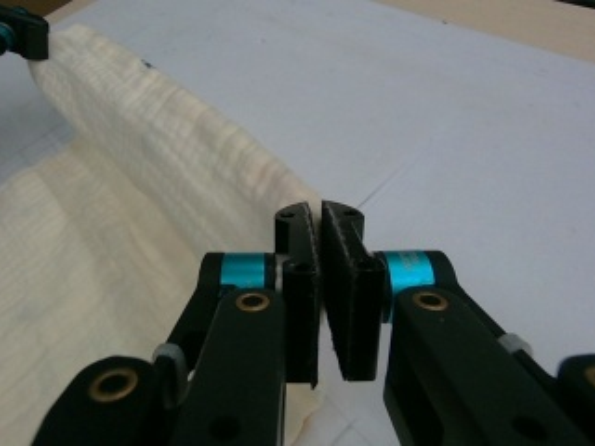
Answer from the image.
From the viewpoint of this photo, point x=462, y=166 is 23.7 cm away.
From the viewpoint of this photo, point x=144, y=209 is 26.2 cm away.
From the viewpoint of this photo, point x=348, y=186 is 24.3 cm away.
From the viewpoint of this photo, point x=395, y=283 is 8.0 cm away.
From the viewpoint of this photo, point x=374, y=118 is 27.2 cm away.
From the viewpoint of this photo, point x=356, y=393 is 17.6 cm away.
